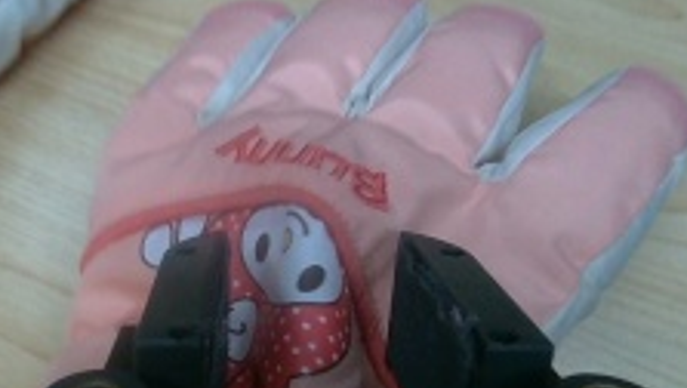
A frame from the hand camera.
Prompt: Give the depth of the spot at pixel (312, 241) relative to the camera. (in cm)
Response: 10.3

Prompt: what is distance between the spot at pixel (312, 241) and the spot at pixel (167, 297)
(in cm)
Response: 3.0

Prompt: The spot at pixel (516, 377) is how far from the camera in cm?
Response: 7.4

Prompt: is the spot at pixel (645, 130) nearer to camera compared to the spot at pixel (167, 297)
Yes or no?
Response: No.

